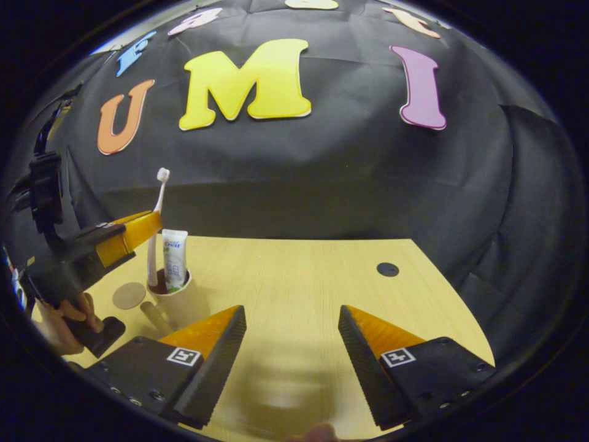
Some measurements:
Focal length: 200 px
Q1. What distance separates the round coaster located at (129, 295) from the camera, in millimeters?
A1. 298 mm

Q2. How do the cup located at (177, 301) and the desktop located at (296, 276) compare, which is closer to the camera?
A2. the cup

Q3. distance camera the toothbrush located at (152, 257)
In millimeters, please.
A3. 206 mm

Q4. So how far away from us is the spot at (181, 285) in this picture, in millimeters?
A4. 256 mm

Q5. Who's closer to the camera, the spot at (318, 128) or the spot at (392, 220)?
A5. the spot at (318, 128)

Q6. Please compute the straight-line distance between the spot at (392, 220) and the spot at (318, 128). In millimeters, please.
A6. 333 mm

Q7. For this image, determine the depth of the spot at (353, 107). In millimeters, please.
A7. 388 mm

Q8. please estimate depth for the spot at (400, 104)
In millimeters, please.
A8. 366 mm

